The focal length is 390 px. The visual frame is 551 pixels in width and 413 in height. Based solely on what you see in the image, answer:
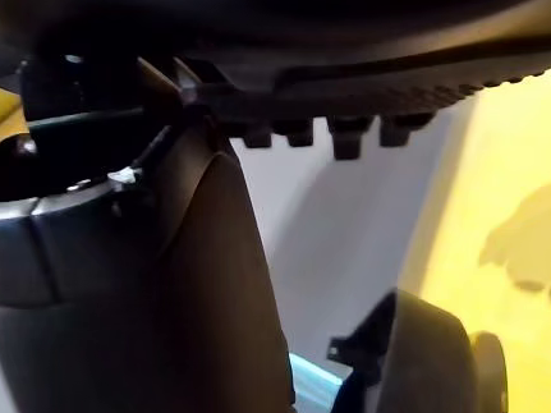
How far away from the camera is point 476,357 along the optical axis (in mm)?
163

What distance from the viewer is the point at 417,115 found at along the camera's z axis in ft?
0.279

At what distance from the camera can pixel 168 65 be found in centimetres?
6.6

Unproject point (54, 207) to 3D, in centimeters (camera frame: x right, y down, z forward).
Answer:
(-2.7, 0.0, 4.8)

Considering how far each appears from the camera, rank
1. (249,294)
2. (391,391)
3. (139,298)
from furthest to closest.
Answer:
(391,391) > (249,294) > (139,298)

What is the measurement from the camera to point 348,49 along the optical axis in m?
0.058

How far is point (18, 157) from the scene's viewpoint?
62 millimetres

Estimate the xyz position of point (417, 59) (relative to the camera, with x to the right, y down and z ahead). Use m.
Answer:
(0.025, -0.026, 0.066)

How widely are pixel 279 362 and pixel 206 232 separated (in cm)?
4.5

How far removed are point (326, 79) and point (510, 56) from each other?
1.32 inches

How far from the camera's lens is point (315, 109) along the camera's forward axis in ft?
0.256

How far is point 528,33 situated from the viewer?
0.062 meters

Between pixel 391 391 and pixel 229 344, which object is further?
pixel 391 391

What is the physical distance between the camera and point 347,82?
0.070 m

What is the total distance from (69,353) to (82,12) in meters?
0.050

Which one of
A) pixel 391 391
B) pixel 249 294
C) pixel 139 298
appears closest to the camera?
pixel 139 298

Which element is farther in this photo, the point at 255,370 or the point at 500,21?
the point at 255,370

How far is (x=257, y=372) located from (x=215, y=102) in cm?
5.5

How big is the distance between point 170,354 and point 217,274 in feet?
0.044

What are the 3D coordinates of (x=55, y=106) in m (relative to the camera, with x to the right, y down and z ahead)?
(-0.034, -0.016, 0.060)

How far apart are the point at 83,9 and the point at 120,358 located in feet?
0.172

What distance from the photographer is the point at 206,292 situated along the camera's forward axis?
0.207 ft
